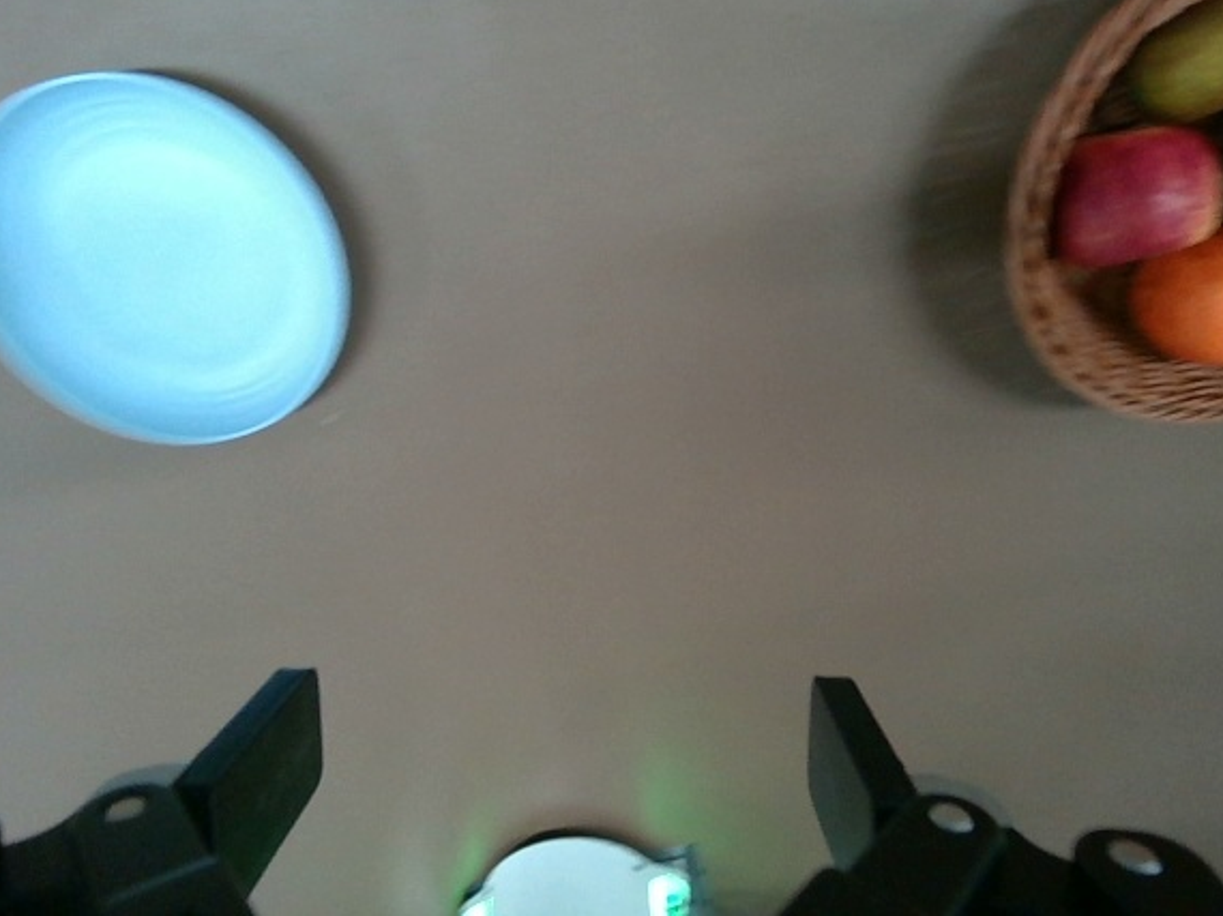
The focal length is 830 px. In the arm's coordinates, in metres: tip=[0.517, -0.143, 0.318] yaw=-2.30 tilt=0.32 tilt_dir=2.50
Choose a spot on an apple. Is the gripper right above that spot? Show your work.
Apple: pixel (1138, 194)
Where the gripper would land: (578, 287)
Offset right in the image ≈ 0.253 m
Offset up in the image ≈ 0.059 m
Image right, in the arm's axes = (cos(yaw), sin(yaw)) = (cos(-2.30), sin(-2.30)) = (-0.666, -0.746)
Image up, in the arm's axes = (-sin(yaw), cos(yaw)) = (0.746, -0.666)
Move = offset right × image right + offset up × image up = 0.253 × (-0.666, -0.746) + 0.059 × (0.746, -0.666) = (-0.124, -0.228) m
New position = tip + move = (0.517, -0.143) + (-0.124, -0.228) = (0.393, -0.371) m
Length of the move = √((-0.124)² + (-0.228)²) = 0.260 m
Lined up (within 0.02 m)? 0.260 ≥ 0.02, so no
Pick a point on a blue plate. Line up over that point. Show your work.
Blue plate: pixel (138, 256)
Where the gripper would land: (578, 287)
Offset right in the image ≈ -0.237 m
Offset up in the image ≈ 0.027 m
Image right, in the arm's axes = (cos(yaw), sin(yaw)) = (cos(-2.30), sin(-2.30)) = (-0.666, -0.746)
Image up, in the arm's axes = (-sin(yaw), cos(yaw)) = (0.746, -0.666)
Move = offset right × image right + offset up × image up = -0.237 × (-0.666, -0.746) + 0.027 × (0.746, -0.666) = (0.178, 0.159) m
New position = tip + move = (0.517, -0.143) + (0.178, 0.159) = (0.695, 0.016) m
Length of the move = √(0.178² + 0.159²) = 0.239 m
Lined up before moving (within 0.02 m)? 0.239 ≥ 0.02, so no
